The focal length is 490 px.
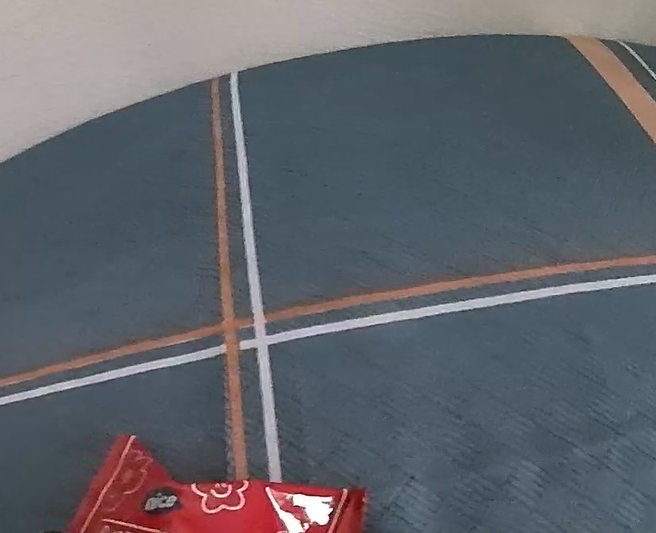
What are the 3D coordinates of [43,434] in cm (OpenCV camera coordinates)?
(-9.3, 5.2, 13.3)

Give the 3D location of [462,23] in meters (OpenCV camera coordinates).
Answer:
(0.074, -0.131, 0.228)

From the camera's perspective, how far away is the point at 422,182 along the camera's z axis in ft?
0.562

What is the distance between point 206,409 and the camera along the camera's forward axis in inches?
5.19

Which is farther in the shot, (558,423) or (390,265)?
(390,265)

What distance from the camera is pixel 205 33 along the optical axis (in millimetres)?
215

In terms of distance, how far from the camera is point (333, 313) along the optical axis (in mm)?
145

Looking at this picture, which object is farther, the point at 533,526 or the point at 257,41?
the point at 257,41

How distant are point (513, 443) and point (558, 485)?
0.057 feet

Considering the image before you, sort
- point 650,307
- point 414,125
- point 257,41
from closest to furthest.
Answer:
1. point 650,307
2. point 414,125
3. point 257,41

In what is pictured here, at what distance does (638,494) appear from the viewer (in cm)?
10.4

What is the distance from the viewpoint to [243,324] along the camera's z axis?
0.480 ft

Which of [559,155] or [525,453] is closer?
[525,453]

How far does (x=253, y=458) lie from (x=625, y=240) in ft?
0.475

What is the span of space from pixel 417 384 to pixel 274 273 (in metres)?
0.058

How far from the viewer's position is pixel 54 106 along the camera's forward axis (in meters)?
0.221

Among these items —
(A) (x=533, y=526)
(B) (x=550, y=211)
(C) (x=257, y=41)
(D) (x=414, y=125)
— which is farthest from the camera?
(C) (x=257, y=41)

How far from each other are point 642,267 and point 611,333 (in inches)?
1.30

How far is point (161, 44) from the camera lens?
0.700 ft

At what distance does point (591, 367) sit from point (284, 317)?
0.308ft

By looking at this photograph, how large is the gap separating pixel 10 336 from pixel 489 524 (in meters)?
0.178

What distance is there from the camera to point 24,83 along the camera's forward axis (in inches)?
8.07

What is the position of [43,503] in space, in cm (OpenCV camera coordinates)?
(-8.8, 7.0, 11.9)
